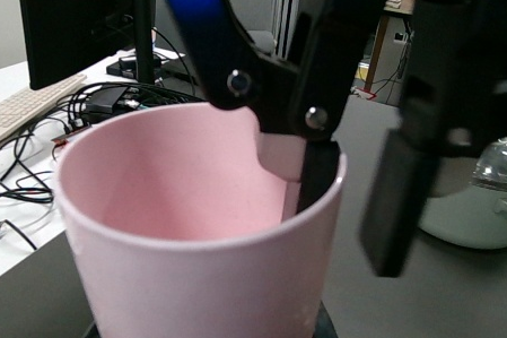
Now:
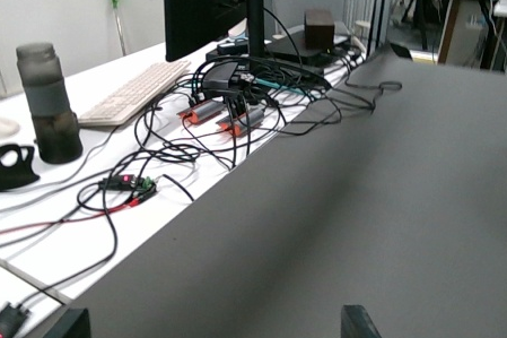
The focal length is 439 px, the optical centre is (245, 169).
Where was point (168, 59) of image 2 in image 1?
[33, 87]
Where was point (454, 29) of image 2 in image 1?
[383, 44]
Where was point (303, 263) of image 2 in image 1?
hidden
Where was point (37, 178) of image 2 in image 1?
out of view
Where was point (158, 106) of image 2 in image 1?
[34, 129]
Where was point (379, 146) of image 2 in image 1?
hidden
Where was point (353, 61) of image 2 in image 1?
hidden
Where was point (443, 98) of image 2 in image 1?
hidden
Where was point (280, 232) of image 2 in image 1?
hidden
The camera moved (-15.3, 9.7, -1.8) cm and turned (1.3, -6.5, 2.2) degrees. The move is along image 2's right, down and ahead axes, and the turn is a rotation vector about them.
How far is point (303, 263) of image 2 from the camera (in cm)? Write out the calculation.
Same point in image 1: hidden, so can't triangulate
Estimated depth ≈ 57.3 cm
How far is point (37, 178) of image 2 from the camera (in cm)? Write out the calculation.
Same point in image 1: out of view, so can't triangulate
Estimated depth ≈ 77.5 cm
